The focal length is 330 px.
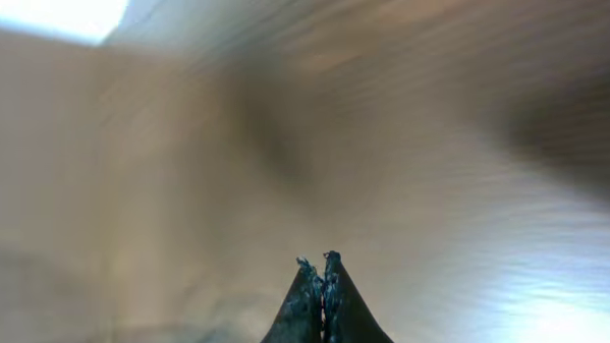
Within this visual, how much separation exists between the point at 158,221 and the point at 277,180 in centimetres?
34.0

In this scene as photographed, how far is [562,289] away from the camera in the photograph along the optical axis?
11.9cm

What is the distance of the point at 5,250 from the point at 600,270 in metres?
0.97

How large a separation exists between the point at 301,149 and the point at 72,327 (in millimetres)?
857

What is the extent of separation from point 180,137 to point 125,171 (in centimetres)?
34.6

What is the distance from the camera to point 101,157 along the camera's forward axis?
0.84 metres

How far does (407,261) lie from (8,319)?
3.001 feet

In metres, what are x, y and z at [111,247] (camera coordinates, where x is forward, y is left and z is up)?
(0.840, 0.490, -0.194)

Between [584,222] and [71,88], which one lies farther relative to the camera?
[71,88]

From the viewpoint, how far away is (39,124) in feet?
2.53

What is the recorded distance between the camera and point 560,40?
117 millimetres

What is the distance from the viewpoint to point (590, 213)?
4.41 inches

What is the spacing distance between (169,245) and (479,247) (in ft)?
1.44

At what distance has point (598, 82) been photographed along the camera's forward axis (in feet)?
0.36

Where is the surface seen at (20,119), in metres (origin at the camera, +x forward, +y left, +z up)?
(0.752, 0.644, 0.118)

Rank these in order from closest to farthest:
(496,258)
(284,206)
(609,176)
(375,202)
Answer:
1. (609,176)
2. (496,258)
3. (375,202)
4. (284,206)

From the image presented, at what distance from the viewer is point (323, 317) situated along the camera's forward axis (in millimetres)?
68

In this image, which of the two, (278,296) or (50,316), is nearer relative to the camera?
(278,296)

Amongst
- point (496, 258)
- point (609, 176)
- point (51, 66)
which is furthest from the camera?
point (51, 66)

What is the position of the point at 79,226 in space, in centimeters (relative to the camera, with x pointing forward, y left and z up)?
(80.3, 54.5, -13.3)

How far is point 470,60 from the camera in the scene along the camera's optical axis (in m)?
0.14

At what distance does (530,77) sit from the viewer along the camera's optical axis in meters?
0.12

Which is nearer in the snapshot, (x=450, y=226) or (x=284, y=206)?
(x=450, y=226)
